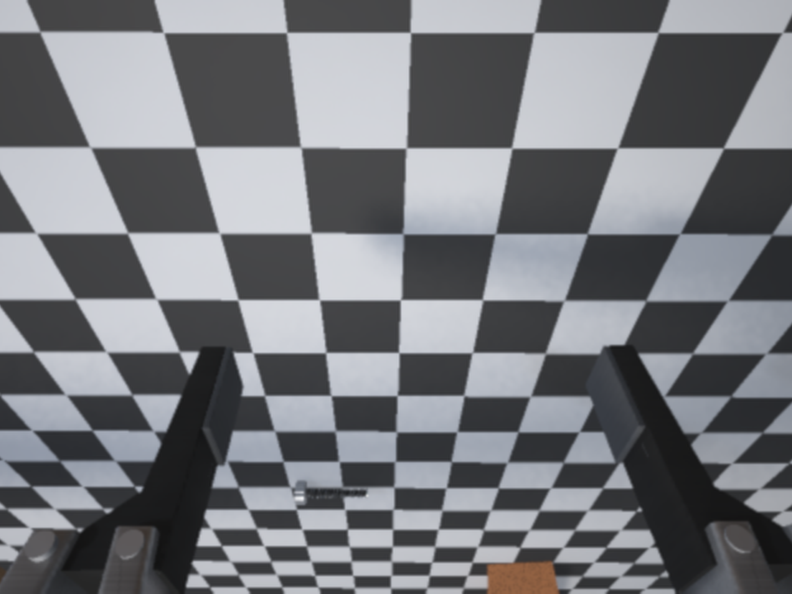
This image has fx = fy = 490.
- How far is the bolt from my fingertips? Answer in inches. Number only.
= 8.9
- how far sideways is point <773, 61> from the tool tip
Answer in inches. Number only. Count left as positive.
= -4.1
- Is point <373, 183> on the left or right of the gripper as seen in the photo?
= left
